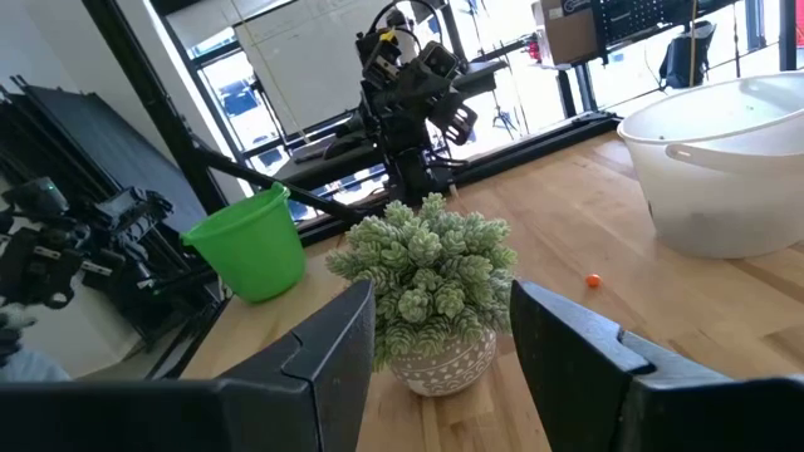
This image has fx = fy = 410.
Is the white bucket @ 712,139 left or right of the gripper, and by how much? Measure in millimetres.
That's 208 mm right.

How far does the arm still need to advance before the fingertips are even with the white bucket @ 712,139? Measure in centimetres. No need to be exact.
About 20 cm, forward only.

